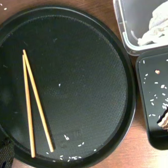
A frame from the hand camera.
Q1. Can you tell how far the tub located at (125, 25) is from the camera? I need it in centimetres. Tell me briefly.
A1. The range from the camera to the tub located at (125, 25) is 32.6 centimetres.

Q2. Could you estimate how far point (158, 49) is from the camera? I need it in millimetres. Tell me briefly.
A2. Seen from the camera, point (158, 49) lies at a depth of 317 millimetres.

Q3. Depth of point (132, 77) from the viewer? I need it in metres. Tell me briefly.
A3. From the viewpoint of this photo, point (132, 77) is 0.324 metres away.

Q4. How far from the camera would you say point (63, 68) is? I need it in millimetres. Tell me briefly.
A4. Point (63, 68) lies at roughly 363 millimetres from the camera.

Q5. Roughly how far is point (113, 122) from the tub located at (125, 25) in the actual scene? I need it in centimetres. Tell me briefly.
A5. A string stretched from point (113, 122) to the tub located at (125, 25) would measure 20.1 centimetres.

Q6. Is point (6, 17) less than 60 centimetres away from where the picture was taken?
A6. yes

